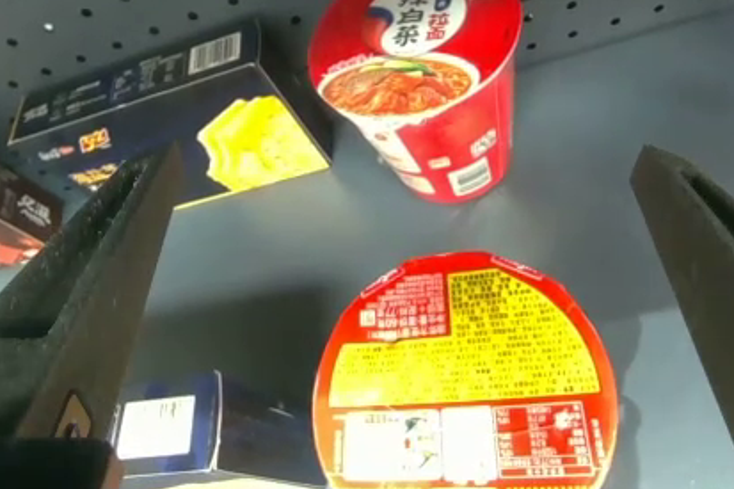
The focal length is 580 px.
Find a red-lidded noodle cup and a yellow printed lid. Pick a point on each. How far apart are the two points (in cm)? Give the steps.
Red-lidded noodle cup: at (418, 72), depth: about 25.5 cm
Yellow printed lid: at (464, 367), depth: about 18.6 cm
Gap across the image: about 11.0 cm
Depth gap = 25.5 - 18.6 = 6.9 cm
Straight-line distance = sqrt(gap across the image^2 + depth gap^2) = sqrt(11.0^2 + 6.9^2) = 13.0 cm
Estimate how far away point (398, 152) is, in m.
0.282
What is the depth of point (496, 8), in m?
0.257
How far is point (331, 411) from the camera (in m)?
0.192
